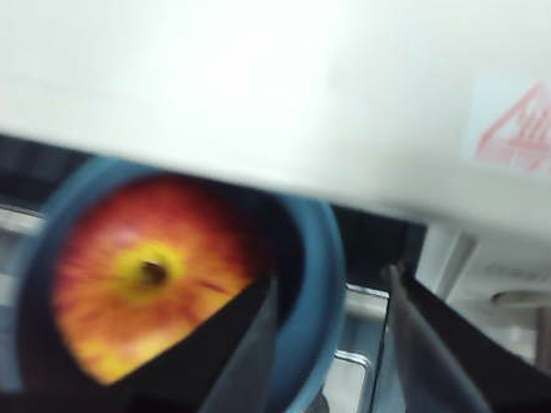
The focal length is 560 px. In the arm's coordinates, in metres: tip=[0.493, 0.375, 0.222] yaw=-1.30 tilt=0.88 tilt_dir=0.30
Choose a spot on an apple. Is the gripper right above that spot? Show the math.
Apple: at (162, 250)
Spot straight below the gripper: (349, 411)
Error right in the picture: about -0.058 m
Error up in the picture: about 0.034 m
Picture right, in the arm's axes = (cos(yaw), sin(yaw)) = (cos(-1.30), sin(-1.30)) = (0.267, -0.964)
Picture up, in the arm's axes = (-sin(yaw), cos(yaw)) = (0.964, 0.267)
Move = error right * picture right + error up * picture up = -0.058 * (0.267, -0.964) + 0.034 * (0.964, 0.267) = (0.017, 0.065) m
New position = tip + move = (0.493, 0.375) + (0.017, 0.065) = (0.510, 0.440) m
Length of the move = sqrt(0.017^2 + 0.065^2) = 0.067 m
Lined up (within 0.02 m)? 0.067 >= 0.02, so no
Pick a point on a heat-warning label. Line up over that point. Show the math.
Heat-warning label: at (542, 131)
Spot straight below the gripper: (349, 411)
Error right in the picture: about 0.045 m
Error up in the picture: about 0.035 m
Picture right, in the arm's axes = (cos(yaw), sin(yaw)) = (cos(-1.30), sin(-1.30)) = (0.267, -0.964)
Picture up, in the arm's axes = (-sin(yaw), cos(yaw)) = (0.964, 0.267)
Move = error right * picture right + error up * picture up = 0.045 * (0.267, -0.964) + 0.035 * (0.964, 0.267) = (0.046, -0.034) m
New position = tip + move = (0.493, 0.375) + (0.046, -0.034) = (0.539, 0.341) m
Length of the move = sqrt(0.046^2 + (-0.034)^2) = 0.057 m
Lined up before moving (within 0.02 m)? 0.057 >= 0.02, so no
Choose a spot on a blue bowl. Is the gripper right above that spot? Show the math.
Blue bowl: at (299, 225)
Spot straight below the gripper: (349, 411)
Error right in the picture: about -0.015 m
Error up in the picture: about 0.043 m
Picture right, in the arm's axes = (cos(yaw), sin(yaw)) = (cos(-1.30), sin(-1.30)) = (0.267, -0.964)
Picture up, in the arm's axes = (-sin(yaw), cos(yaw)) = (0.964, 0.267)
Move = error right * picture right + error up * picture up = -0.015 * (0.267, -0.964) + 0.043 * (0.964, 0.267) = (0.037, 0.026) m
New position = tip + move = (0.493, 0.375) + (0.037, 0.026) = (0.530, 0.401) m
Length of the move = sqrt(0.037^2 + 0.026^2) = 0.045 m
Lined up (within 0.02 m)? 0.045 >= 0.02, so no
